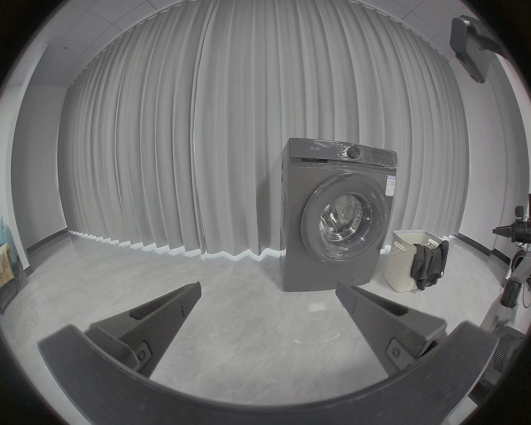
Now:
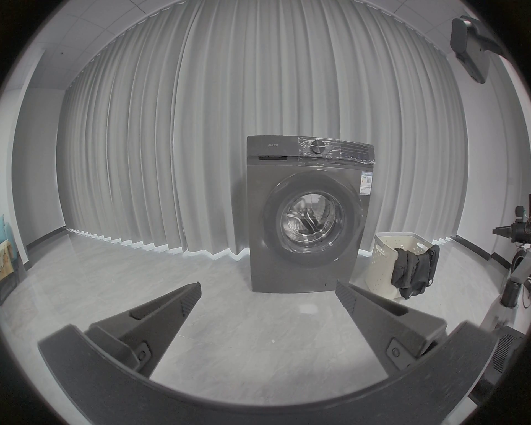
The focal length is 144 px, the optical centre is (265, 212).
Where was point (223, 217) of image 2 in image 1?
[245, 218]
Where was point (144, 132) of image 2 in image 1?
[160, 130]
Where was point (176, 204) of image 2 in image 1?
[196, 205]
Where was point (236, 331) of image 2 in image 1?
[276, 332]
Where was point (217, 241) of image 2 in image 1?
[239, 242]
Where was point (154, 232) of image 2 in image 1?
[169, 234]
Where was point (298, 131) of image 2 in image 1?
[319, 133]
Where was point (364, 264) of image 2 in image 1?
[382, 260]
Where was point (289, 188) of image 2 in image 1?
[327, 189]
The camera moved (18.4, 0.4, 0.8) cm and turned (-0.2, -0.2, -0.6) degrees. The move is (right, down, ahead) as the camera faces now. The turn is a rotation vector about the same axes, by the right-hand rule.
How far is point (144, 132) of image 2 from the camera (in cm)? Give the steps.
In image 1: (160, 130)
Lens distortion: too large to triangulate
Estimated depth ≈ 91.5 cm
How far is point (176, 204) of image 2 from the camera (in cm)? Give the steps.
In image 1: (196, 205)
Lens distortion: too large to triangulate
Estimated depth ≈ 105.0 cm
